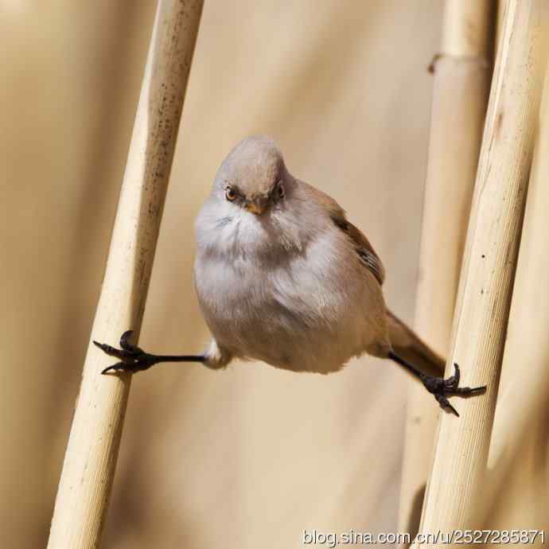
Prompt: Give me the width of the small bird perched at column 291, row 279, please.
[1] 32 mm
[2] 60 mm
Response: [2]

Prompt: How far away from the viewer does the small bird perched at column 291, row 279 sit?
[1] 1029 mm
[2] 357 mm
[3] 606 mm
Response: [2]

